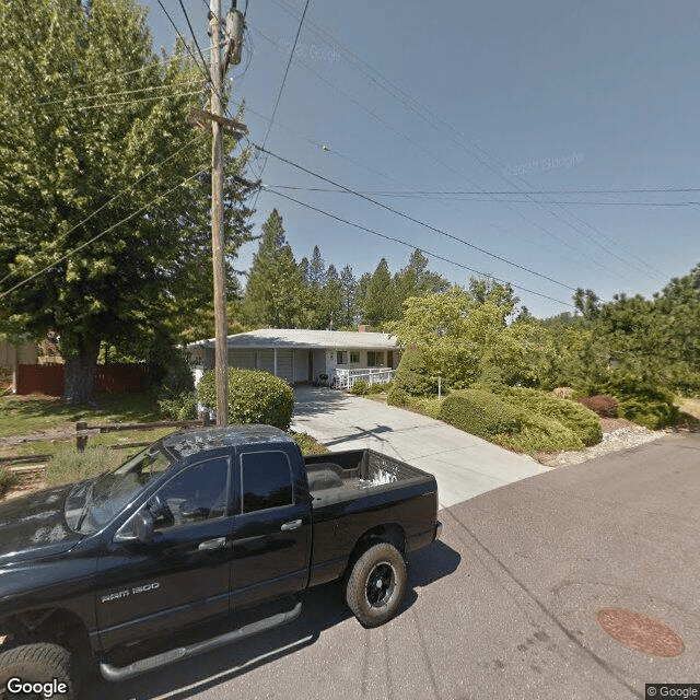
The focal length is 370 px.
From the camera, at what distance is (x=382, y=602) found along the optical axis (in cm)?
387

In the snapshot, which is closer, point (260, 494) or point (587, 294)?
point (260, 494)

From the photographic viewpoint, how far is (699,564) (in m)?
4.96

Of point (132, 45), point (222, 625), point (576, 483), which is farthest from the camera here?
point (132, 45)

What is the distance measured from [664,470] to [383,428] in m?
7.59

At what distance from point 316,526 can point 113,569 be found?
162cm

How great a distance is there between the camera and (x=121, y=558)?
8.77 ft

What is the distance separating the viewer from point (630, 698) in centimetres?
292

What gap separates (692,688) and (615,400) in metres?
15.5

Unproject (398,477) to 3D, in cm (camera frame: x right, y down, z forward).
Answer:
(64, 168, 484)

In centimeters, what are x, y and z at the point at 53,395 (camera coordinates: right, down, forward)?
(-1334, 204, 1653)

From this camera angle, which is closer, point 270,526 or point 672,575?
point 270,526

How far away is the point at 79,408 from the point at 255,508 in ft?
46.0

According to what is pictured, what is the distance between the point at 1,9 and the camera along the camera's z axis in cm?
1052

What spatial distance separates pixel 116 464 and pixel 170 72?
13150 millimetres

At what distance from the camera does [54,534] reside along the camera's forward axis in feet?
8.97

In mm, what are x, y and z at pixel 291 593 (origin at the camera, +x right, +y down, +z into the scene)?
(-542, 2253, 3406)

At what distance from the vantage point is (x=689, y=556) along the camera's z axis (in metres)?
5.19

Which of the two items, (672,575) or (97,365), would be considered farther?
(97,365)

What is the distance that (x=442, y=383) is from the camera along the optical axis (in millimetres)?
17797

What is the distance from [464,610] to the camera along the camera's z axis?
3936 millimetres

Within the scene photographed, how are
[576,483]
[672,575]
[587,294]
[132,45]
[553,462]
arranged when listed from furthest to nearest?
[587,294], [132,45], [553,462], [576,483], [672,575]

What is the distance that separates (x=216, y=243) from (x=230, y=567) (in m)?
5.81
